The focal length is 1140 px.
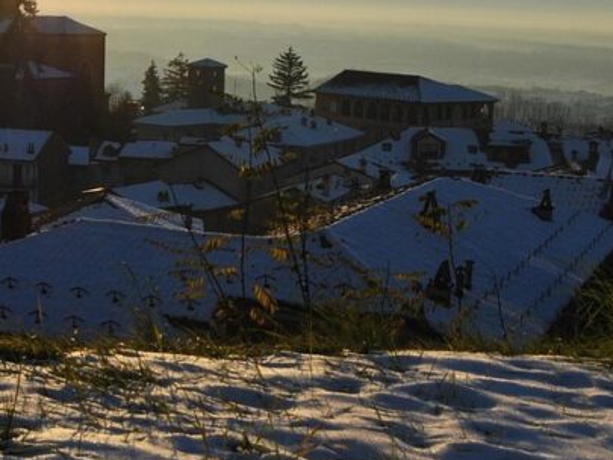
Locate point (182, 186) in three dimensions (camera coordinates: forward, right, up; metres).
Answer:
(49.46, -5.46, 1.89)

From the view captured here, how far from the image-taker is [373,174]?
51.8 metres

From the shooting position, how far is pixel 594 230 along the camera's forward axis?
25089 millimetres

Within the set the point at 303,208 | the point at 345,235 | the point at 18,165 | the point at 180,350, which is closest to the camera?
the point at 180,350

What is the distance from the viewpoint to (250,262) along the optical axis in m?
15.4

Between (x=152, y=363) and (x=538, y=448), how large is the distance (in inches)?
78.3

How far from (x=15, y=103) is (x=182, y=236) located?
57560 millimetres

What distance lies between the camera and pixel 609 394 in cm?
528

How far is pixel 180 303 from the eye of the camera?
14449mm

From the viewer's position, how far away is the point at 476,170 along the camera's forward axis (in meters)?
50.7

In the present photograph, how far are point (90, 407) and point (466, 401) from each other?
5.35 feet

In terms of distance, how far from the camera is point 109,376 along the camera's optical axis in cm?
505

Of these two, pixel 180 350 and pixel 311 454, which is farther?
pixel 180 350

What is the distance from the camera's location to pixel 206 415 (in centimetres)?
458

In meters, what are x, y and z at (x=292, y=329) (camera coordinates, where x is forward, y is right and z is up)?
(10.18, -0.13, -0.89)

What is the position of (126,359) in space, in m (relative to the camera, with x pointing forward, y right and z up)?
(5.49, -0.88, -0.63)

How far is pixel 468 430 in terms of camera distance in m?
4.56

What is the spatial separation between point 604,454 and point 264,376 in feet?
5.34

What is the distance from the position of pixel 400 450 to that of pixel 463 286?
464 inches

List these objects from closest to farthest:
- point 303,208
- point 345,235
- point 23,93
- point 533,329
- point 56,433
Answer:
point 56,433 < point 303,208 < point 533,329 < point 345,235 < point 23,93

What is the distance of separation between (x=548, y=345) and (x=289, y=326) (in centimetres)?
403

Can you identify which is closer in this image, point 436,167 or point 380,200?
point 380,200
